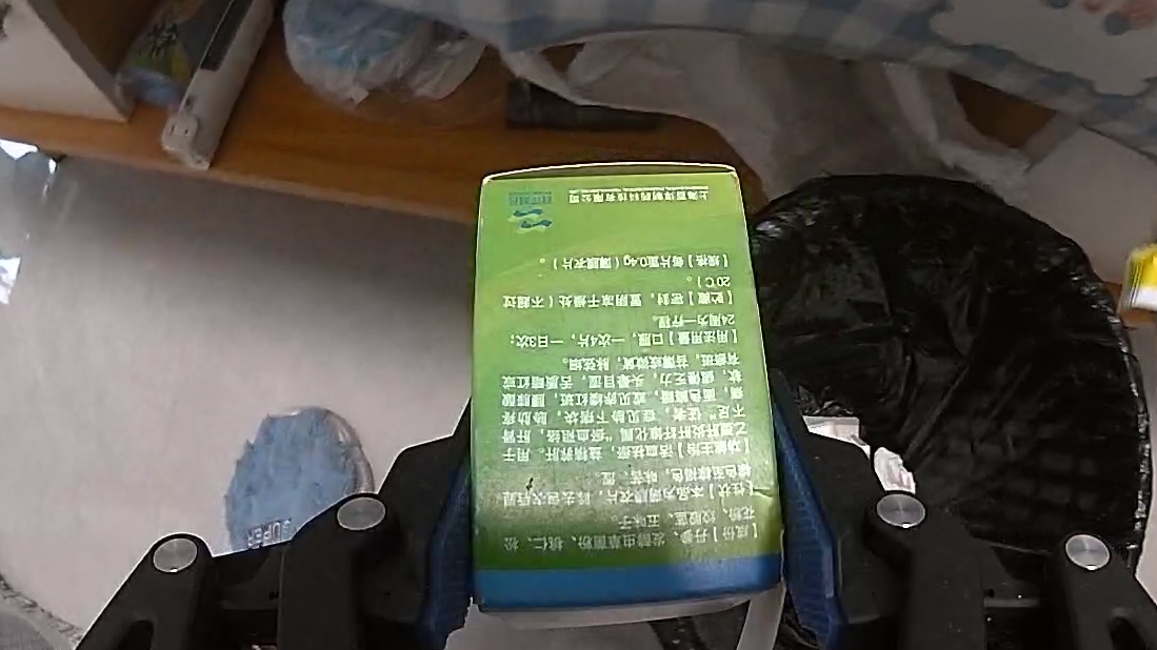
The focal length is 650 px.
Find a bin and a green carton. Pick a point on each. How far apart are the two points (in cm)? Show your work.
Bin: at (950, 347), depth ~ 36.8 cm
Green carton: at (623, 377), depth ~ 9.8 cm
Difference across the image ~ 20.8 cm
Depth difference = 36.8 - 9.8 = 27.0 cm
Distance = sqrt(difference across the image**2 + depth difference**2) = sqrt(20.8**2 + 27.0**2) = 34.1 cm
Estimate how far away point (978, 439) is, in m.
0.373
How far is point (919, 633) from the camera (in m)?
0.054
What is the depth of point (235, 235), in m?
0.502
